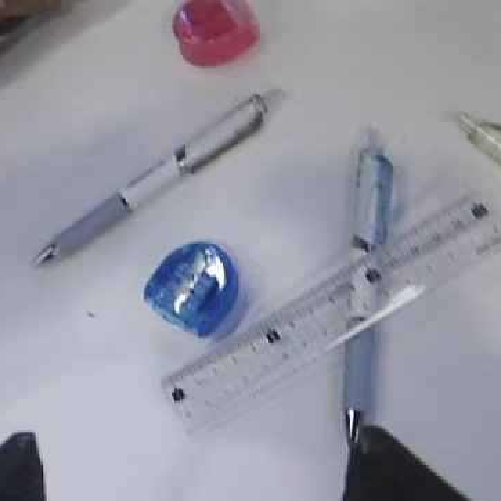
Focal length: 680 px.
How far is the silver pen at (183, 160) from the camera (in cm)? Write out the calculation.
True span ≈ 14.9 cm
Edge pixels: (33, 261), (282, 95)
Apparent span = sqrt((282 - 33)^2 + (261 - 95)^2) = 299 px
Distance = focal length * true span / apparent span = 680 * 14.9 / 299 = 33.9 cm
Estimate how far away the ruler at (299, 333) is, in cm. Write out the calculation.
True span ≈ 16.4 cm
Edge pixels: (175, 412), (494, 212)
Apparent span = sqrt((494 - 175)^2 + (412 - 212)^2) = 377 px
Distance = focal length * true span / apparent span = 680 * 16.4 / 377 = 29.6 cm
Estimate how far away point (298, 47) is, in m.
0.349
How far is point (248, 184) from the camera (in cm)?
32.9
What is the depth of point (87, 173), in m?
0.353
